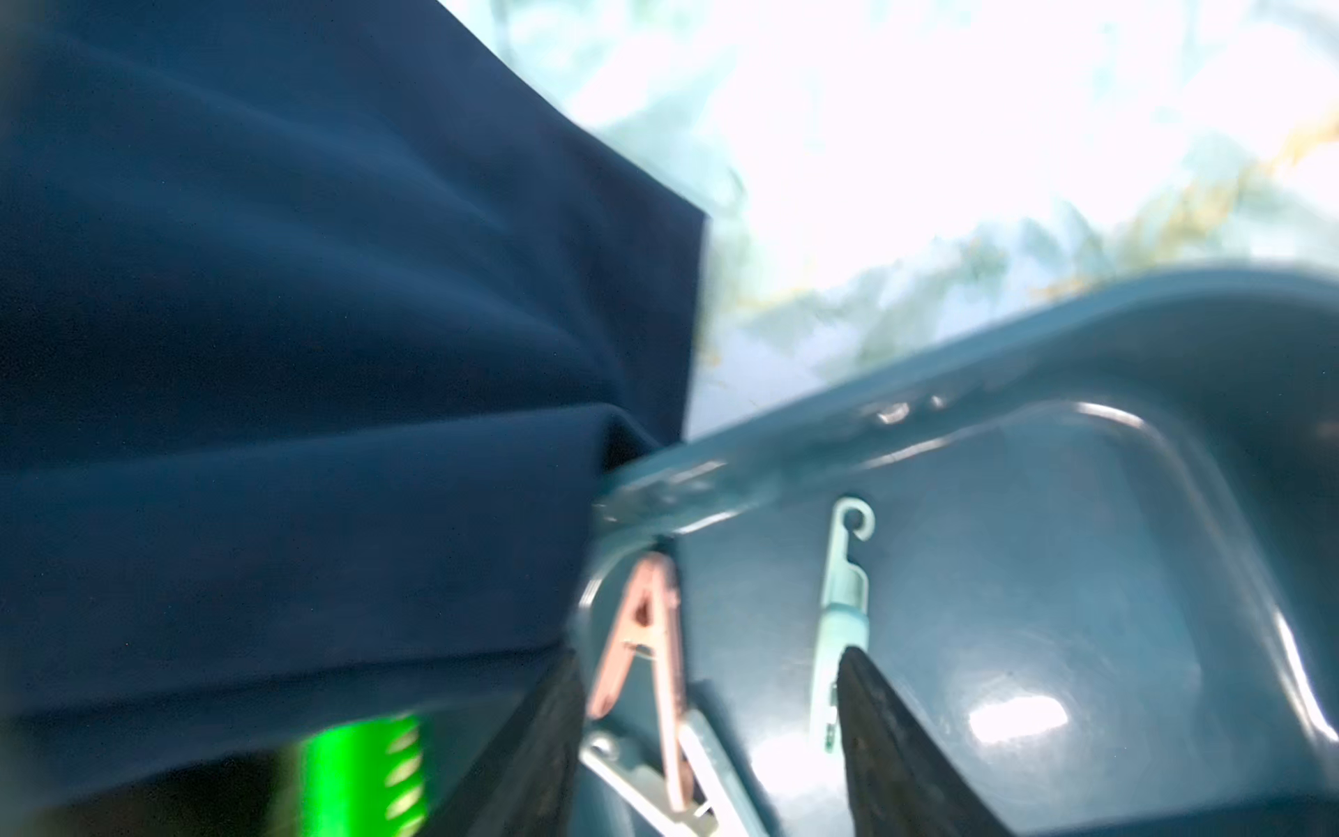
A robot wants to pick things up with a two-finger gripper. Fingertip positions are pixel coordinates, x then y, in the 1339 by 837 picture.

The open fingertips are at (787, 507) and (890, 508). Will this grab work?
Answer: No

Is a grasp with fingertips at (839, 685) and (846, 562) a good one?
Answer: No

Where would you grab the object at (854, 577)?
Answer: [[787, 609], [902, 638]]

